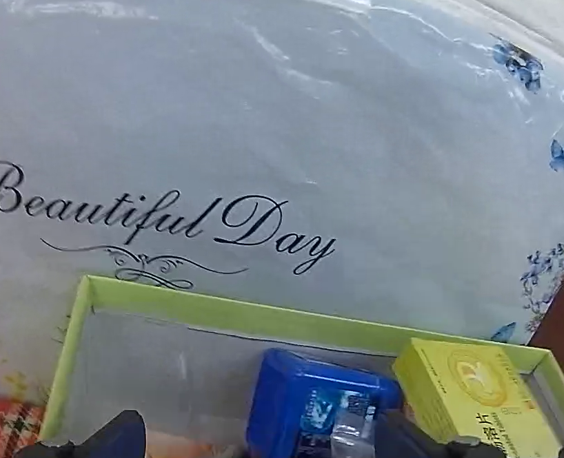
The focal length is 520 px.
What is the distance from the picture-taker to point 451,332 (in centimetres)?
28.0

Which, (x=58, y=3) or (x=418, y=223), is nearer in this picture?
(x=58, y=3)

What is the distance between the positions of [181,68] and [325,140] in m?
0.066

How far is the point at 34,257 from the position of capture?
220mm

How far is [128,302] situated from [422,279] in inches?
5.81

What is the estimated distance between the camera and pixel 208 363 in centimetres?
25.6

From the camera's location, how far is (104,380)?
9.87 inches

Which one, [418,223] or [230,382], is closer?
[418,223]

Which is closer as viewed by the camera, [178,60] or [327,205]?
[178,60]

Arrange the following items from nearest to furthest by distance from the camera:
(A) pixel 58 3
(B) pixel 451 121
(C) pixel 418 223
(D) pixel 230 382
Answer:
(A) pixel 58 3, (B) pixel 451 121, (C) pixel 418 223, (D) pixel 230 382

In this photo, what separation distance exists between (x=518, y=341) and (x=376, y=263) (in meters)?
0.125

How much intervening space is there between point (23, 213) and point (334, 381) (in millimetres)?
157

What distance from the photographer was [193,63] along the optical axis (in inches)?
7.54

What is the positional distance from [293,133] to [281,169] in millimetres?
17

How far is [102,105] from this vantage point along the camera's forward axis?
0.193 meters

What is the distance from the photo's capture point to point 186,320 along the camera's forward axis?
0.243m

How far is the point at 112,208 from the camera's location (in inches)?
8.48

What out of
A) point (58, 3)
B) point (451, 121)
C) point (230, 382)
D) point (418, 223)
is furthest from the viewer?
point (230, 382)

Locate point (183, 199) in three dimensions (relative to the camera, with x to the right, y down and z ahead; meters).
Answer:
(-0.042, -0.013, 0.217)

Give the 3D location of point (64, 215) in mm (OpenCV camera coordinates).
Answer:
(-96, -8, 213)

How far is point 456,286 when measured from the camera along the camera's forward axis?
26.4cm

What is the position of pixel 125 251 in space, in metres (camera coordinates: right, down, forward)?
(-0.072, 0.010, 0.227)

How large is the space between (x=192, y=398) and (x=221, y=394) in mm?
16
